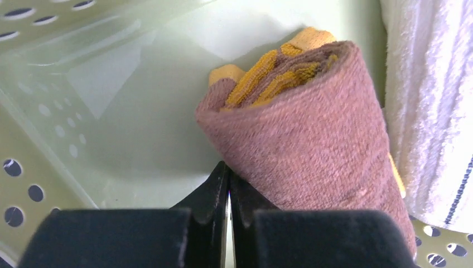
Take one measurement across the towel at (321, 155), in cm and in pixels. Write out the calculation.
Physical size: about 6.3 cm
Endpoints: (250, 183), (385, 132)
Apparent size = sqrt((385 - 250)^2 + (183 - 132)^2) = 144 px
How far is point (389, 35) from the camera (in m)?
0.115
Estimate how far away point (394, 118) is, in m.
0.129
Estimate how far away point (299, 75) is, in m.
0.104
